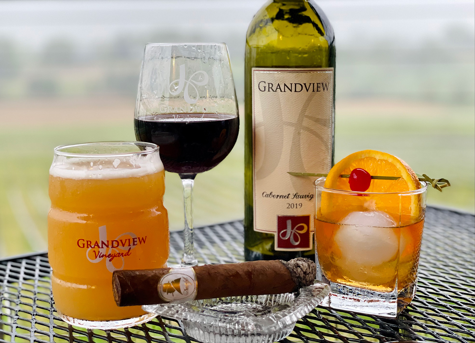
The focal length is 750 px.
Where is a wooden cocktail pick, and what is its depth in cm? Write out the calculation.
Position in the image: (425, 178)
Opposite edges: (288, 173), (449, 183)
Apparent size = sqrt((449 - 288)**2 + (183 - 173)**2) = 161 px
Physical size ~ 11.6 cm
Depth = focal length * physical size / apparent size = 750 * 11.6 / 161 = 54.0 cm
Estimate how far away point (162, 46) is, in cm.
60.7
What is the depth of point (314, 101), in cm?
61.6
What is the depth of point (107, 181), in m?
0.516
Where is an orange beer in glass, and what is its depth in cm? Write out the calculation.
Position in the image: (103, 227)
Opposite edges: (90, 327), (116, 142)
Apparent size = sqrt((116 - 90)**2 + (327 - 142)**2) = 187 px
Physical size ~ 13.1 cm
Depth = focal length * physical size / apparent size = 750 * 13.1 / 187 = 52.5 cm
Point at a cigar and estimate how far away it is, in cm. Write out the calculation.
Position in the image: (212, 281)
Opposite edges: (113, 289), (316, 272)
Apparent size = sqrt((316 - 113)**2 + (289 - 272)**2) = 204 px
Physical size ~ 13.8 cm
Depth = focal length * physical size / apparent size = 750 * 13.8 / 204 = 50.7 cm
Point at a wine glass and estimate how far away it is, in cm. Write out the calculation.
Position in the image: (187, 113)
Opposite edges: (185, 45), (194, 263)
Apparent size = sqrt((194 - 185)**2 + (263 - 45)**2) = 218 px
Physical size ~ 17.8 cm
Depth = focal length * physical size / apparent size = 750 * 17.8 / 218 = 61.2 cm
